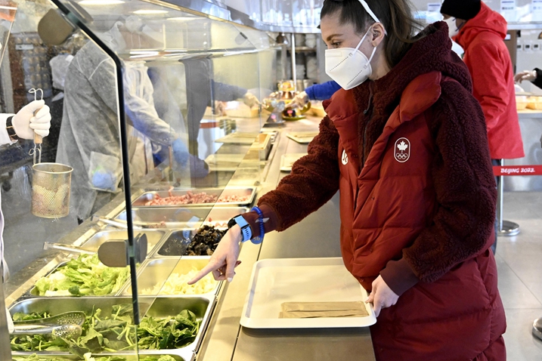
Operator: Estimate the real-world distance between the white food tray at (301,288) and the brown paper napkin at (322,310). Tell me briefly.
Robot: I'd say 19cm.
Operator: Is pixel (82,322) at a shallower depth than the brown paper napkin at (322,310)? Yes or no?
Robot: Yes
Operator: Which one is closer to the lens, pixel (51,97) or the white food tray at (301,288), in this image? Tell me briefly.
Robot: The nearer one is pixel (51,97).
